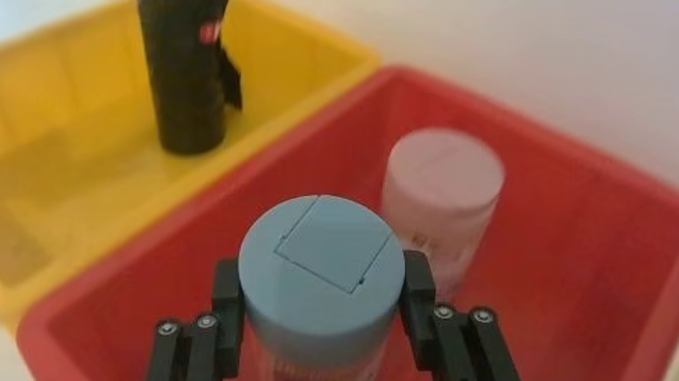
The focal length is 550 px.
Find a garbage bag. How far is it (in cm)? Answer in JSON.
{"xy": [181, 36], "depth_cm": 29.6}
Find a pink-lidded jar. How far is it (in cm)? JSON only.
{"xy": [443, 187], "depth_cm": 22.8}
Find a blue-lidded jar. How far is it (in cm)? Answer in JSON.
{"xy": [317, 269], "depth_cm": 16.0}
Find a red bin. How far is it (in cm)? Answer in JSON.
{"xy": [579, 242], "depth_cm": 28.3}
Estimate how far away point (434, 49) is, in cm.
38.3
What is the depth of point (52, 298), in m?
0.197
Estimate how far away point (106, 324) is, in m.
0.214
